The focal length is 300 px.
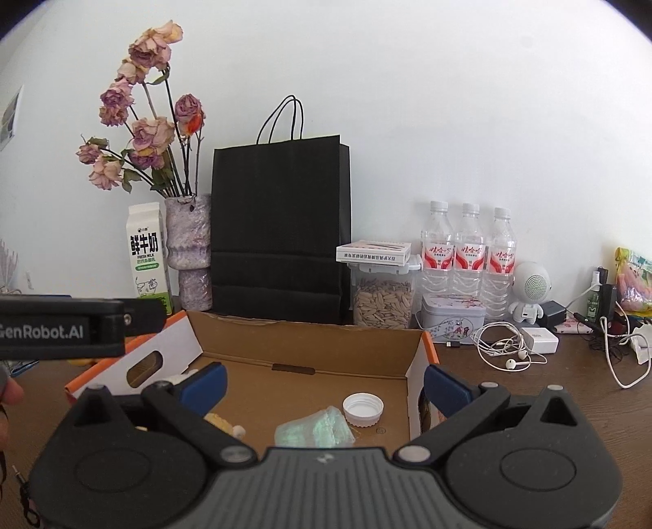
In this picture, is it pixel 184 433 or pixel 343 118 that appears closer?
pixel 184 433

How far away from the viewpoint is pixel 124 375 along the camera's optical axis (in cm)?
27.0

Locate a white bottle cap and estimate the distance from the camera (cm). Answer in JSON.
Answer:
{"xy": [362, 409], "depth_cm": 29.2}

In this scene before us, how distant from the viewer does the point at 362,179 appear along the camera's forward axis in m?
0.552

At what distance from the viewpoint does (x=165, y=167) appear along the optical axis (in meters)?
0.478

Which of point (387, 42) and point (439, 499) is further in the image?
point (387, 42)

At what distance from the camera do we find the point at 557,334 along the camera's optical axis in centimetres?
46.6

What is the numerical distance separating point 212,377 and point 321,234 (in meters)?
0.396

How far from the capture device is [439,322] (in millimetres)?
457

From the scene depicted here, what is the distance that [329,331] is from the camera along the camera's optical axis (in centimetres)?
36.4

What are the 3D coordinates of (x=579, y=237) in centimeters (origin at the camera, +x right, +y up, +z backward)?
(53.7, 11.9, -46.8)

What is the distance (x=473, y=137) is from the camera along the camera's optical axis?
1.565 ft

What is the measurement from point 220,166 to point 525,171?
0.588m

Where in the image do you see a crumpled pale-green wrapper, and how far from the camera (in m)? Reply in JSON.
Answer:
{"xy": [314, 431], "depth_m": 0.209}

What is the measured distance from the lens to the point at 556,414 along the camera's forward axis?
67mm

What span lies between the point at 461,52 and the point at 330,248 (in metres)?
0.500

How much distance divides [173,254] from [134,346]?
30.6cm

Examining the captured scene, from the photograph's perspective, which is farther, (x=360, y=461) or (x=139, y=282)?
(x=139, y=282)

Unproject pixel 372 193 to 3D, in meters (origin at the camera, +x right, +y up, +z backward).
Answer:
(0.087, 0.194, -0.556)
